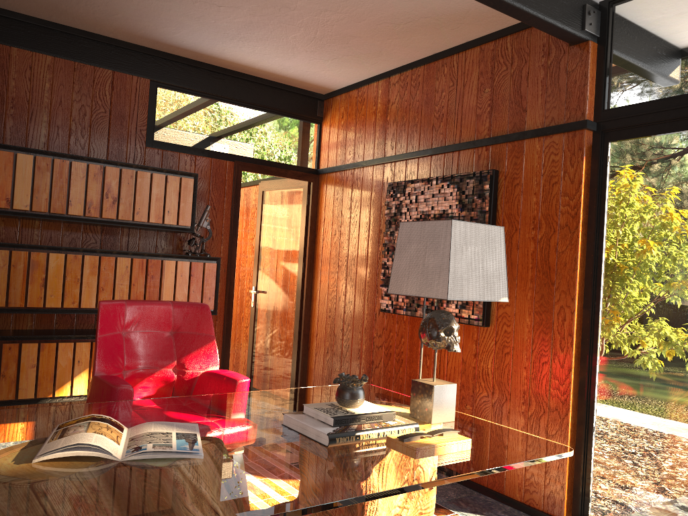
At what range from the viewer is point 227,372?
9.19ft

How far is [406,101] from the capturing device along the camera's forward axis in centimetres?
400

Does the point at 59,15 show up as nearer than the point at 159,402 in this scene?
No

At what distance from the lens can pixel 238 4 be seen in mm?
3240

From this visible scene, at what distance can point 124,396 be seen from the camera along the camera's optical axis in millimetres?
2369

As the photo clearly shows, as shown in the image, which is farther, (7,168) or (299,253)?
(299,253)

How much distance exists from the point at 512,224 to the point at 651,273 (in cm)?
76

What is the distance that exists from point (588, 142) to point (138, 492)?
8.30ft

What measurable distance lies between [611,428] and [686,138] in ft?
4.43

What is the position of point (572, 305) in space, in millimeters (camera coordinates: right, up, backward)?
(1109, -230, -2897)

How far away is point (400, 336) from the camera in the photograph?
12.8 feet

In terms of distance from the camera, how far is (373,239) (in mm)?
4200

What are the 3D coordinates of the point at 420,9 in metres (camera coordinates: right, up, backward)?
(0.40, 1.32, -3.16)

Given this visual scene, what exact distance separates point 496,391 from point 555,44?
72.8 inches

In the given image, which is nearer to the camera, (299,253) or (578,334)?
(578,334)

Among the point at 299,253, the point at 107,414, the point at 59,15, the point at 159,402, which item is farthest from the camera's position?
the point at 299,253

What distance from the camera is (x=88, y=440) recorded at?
1563 millimetres

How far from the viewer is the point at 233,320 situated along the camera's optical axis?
595 cm

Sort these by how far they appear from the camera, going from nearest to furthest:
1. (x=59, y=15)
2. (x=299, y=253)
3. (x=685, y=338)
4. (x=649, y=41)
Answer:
(x=685, y=338) → (x=649, y=41) → (x=59, y=15) → (x=299, y=253)

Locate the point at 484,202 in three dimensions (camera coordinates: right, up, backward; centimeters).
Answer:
(78, 31, -330)

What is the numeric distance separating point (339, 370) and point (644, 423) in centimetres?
224

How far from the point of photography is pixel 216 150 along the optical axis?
4336 mm

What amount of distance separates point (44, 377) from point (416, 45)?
2.94 m
